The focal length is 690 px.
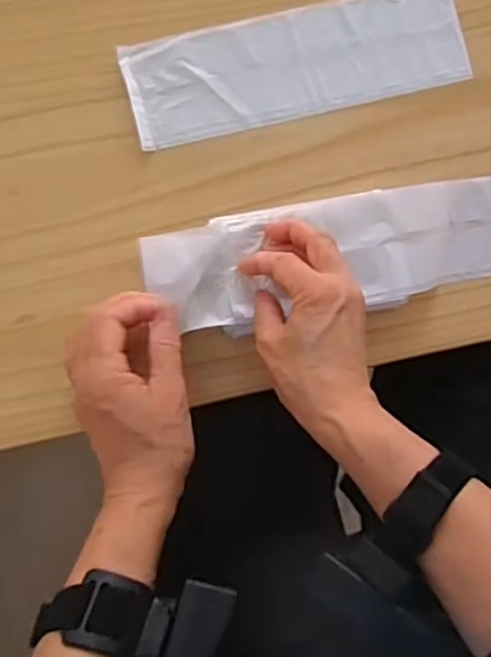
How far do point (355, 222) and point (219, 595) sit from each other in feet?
0.80

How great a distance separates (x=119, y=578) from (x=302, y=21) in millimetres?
374

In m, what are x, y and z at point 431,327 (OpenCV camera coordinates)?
(0.135, -0.002, 0.486)

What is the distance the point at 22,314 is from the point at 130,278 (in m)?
0.07

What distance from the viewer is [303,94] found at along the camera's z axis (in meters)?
0.48

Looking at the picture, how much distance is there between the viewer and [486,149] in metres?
0.48

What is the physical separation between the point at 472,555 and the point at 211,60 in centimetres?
35.6

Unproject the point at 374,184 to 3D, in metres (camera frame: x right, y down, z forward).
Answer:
(0.092, -0.104, 0.473)

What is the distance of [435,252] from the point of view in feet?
1.56

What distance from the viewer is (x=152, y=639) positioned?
1.275 ft

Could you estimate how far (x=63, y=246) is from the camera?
0.48 metres

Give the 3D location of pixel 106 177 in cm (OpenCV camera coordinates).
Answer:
(-9.3, -10.5, 47.5)

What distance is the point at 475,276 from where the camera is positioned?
48.7cm

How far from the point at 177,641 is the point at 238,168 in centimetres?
29.4

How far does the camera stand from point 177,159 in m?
0.48

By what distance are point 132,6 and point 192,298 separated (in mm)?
208

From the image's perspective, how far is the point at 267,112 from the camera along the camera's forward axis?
47.9cm

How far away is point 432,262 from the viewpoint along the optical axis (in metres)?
0.47
